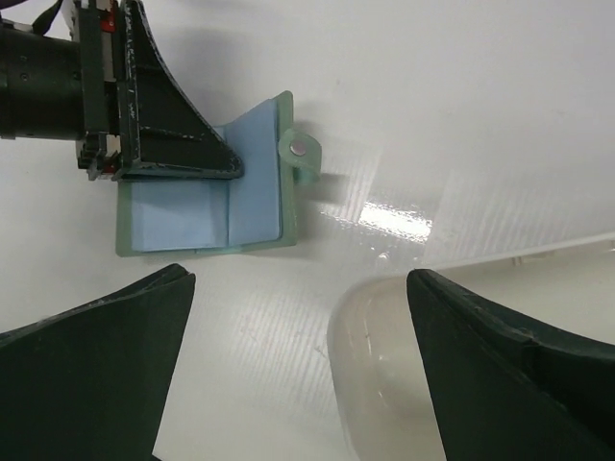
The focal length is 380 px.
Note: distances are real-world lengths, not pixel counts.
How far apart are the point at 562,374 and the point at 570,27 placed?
27.9cm

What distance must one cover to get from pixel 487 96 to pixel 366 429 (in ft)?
0.786

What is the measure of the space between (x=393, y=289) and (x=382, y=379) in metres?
0.060

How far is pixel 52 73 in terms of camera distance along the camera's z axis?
195 millimetres

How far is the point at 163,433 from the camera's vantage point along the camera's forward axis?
0.931 feet

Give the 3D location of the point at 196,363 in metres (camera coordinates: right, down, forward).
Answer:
(-0.082, 0.103, 0.284)

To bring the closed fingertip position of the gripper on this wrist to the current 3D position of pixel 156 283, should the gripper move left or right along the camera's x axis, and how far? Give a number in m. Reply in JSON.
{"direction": "left", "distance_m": 0.044}

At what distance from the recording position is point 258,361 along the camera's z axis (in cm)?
27.3

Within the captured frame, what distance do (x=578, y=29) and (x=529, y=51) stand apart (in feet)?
0.102

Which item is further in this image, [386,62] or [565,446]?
[386,62]

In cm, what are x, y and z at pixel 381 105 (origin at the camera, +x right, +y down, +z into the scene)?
(5.5, -8.9, 27.4)

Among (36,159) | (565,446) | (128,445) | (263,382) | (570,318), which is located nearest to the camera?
(565,446)

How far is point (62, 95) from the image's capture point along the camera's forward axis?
0.199 meters

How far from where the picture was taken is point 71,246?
1.073ft

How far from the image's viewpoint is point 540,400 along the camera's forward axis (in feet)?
0.220

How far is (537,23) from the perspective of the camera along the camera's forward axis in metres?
0.254

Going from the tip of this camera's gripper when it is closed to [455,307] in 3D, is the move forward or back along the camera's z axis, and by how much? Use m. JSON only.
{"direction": "back", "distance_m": 0.045}

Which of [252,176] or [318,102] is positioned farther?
[318,102]

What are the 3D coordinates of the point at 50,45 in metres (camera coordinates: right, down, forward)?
(-0.135, -0.097, 0.198)

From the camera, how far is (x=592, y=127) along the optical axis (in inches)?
9.35

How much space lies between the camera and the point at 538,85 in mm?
249

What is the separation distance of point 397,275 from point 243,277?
0.112m

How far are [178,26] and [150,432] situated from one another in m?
0.330

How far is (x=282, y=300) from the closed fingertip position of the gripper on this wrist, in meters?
0.130

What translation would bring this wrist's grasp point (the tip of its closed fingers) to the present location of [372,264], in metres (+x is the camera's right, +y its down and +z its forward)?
(0.049, 0.007, 0.112)

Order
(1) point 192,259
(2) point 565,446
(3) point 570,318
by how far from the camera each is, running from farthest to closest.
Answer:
(1) point 192,259
(3) point 570,318
(2) point 565,446
